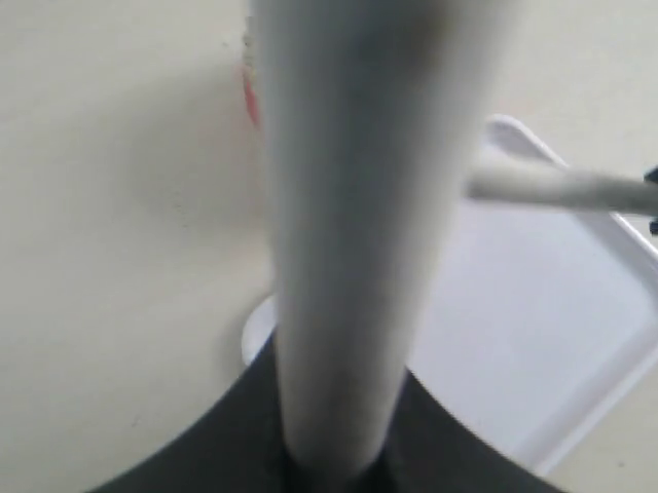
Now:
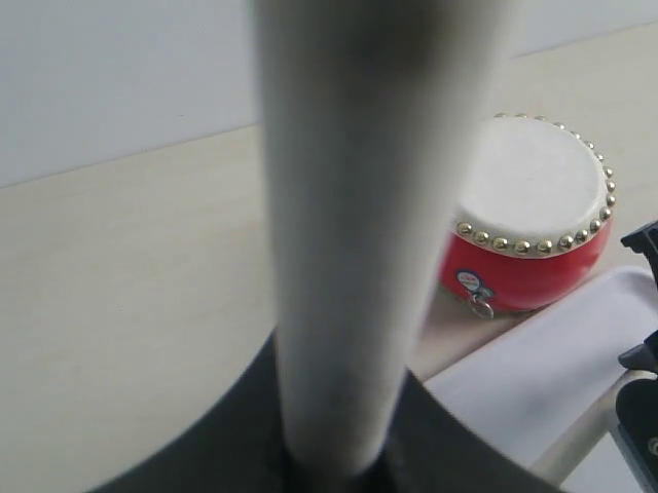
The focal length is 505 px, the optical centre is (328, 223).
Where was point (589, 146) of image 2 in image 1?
out of view
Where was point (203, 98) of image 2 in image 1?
out of view
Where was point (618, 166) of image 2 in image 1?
out of view
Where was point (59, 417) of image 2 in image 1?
out of view
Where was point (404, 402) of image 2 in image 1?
on the gripper
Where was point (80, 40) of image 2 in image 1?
out of view
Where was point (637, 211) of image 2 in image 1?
[508, 44]
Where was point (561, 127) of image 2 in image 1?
out of view
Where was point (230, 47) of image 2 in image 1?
out of view
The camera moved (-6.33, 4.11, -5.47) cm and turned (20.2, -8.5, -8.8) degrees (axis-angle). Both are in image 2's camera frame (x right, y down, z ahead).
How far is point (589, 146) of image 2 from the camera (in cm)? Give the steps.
Match in image 1: out of view, so can't triangulate
Depth by eye ≈ 37.4 cm
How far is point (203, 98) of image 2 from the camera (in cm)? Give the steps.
Match in image 1: out of view, so can't triangulate
Depth by eye ≈ 53.6 cm
